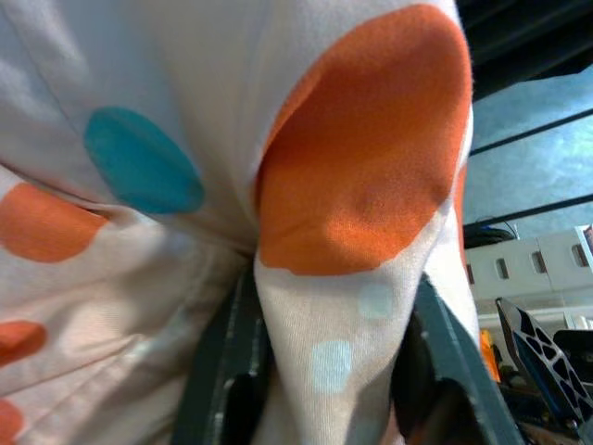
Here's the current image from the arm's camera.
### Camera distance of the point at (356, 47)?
5.8 cm

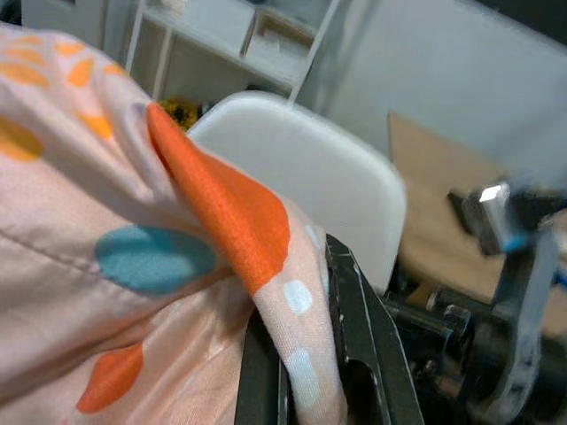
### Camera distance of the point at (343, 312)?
7.1 cm

